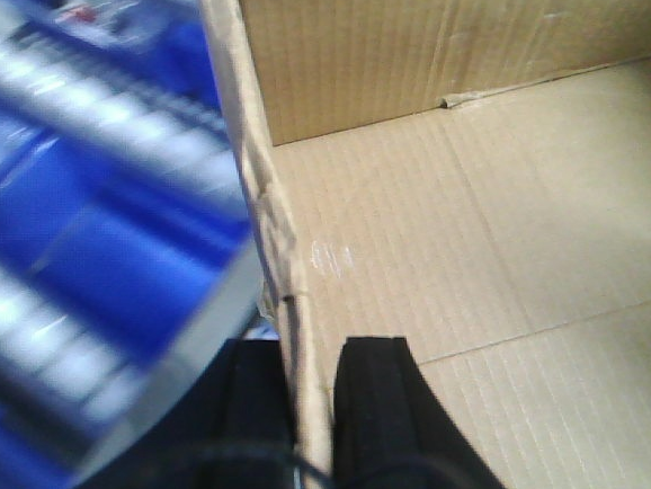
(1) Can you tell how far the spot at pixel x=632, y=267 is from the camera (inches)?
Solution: Maybe 12.1 inches.
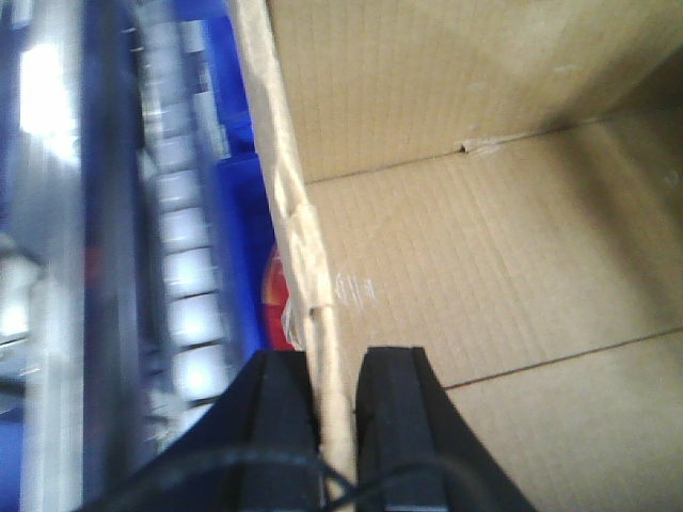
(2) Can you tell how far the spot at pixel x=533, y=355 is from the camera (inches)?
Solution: Maybe 12.0 inches.
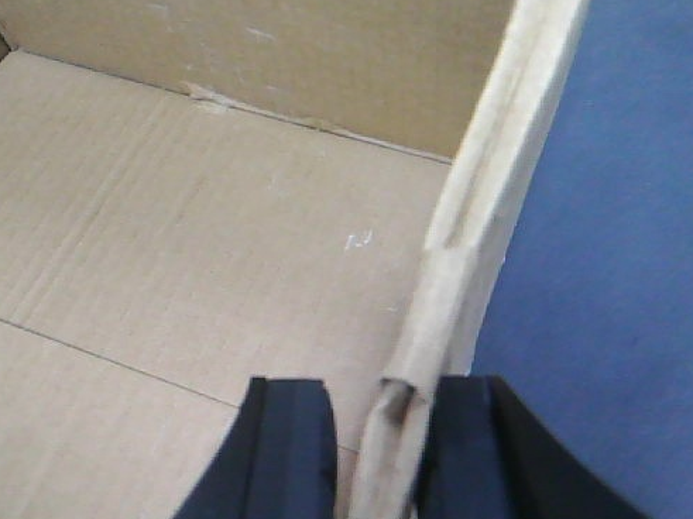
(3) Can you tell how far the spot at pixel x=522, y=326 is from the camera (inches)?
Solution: Maybe 16.1 inches.
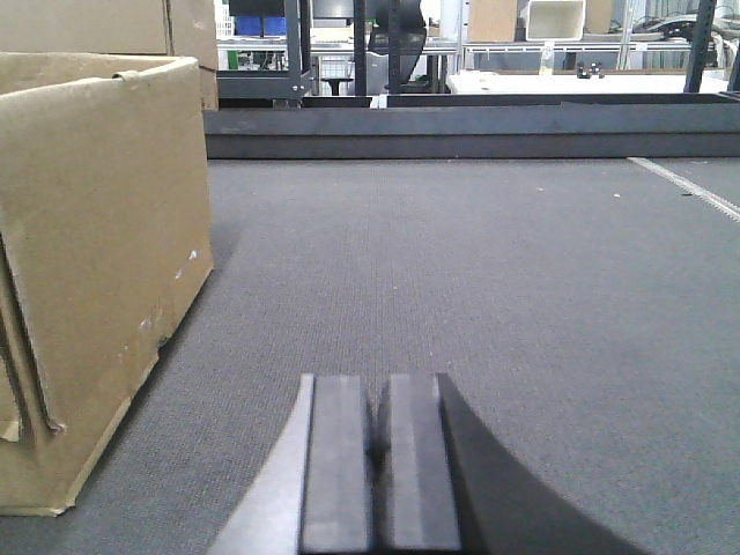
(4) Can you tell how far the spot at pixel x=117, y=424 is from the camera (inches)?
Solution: Maybe 13.5 inches.
